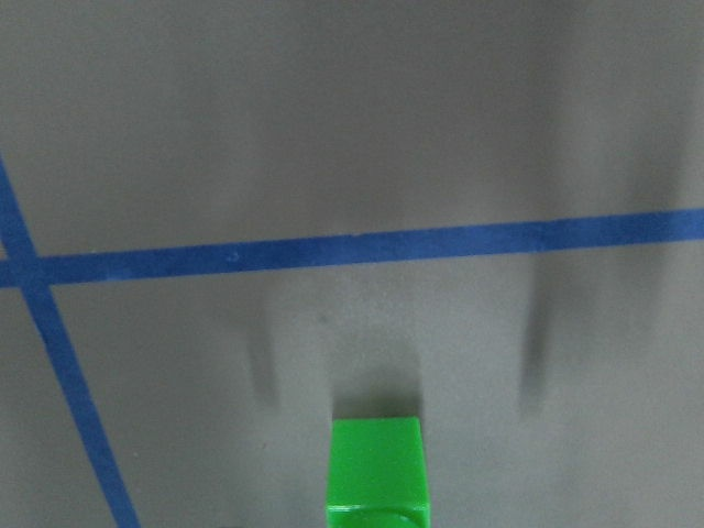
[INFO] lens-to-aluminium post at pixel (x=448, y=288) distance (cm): no aluminium post in view
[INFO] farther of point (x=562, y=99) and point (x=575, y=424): point (x=575, y=424)
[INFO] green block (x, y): (x=374, y=468)
